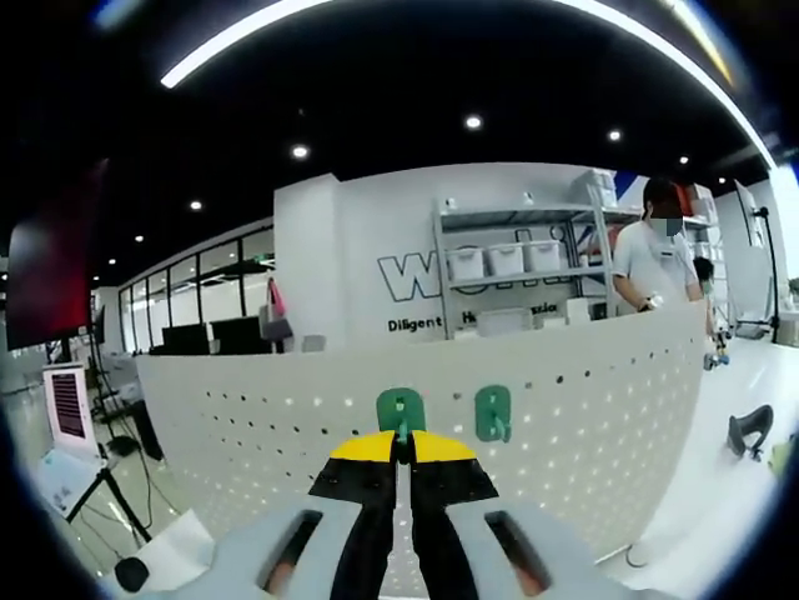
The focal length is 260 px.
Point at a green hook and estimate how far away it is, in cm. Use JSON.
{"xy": [400, 409], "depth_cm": 13.1}
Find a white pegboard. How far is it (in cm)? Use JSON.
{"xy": [587, 413], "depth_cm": 16.0}
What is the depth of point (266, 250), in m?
3.276
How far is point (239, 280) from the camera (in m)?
3.330
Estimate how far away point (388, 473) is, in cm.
7.2
